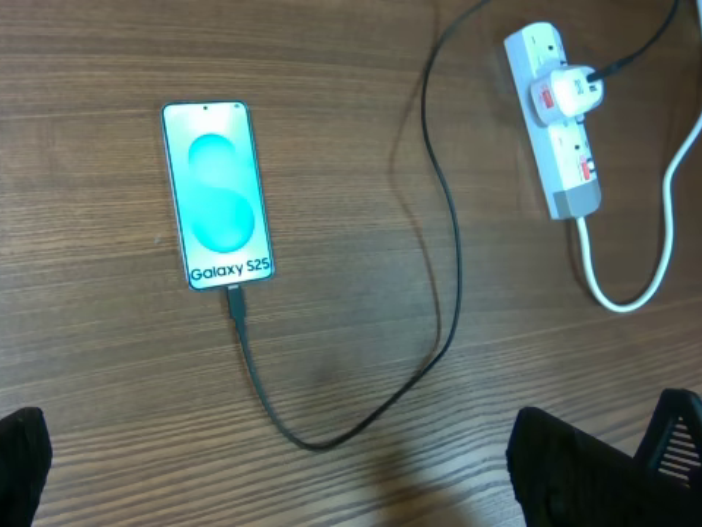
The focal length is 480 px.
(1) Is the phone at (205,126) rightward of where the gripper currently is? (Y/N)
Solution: N
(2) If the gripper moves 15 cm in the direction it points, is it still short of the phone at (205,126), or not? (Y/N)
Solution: Y
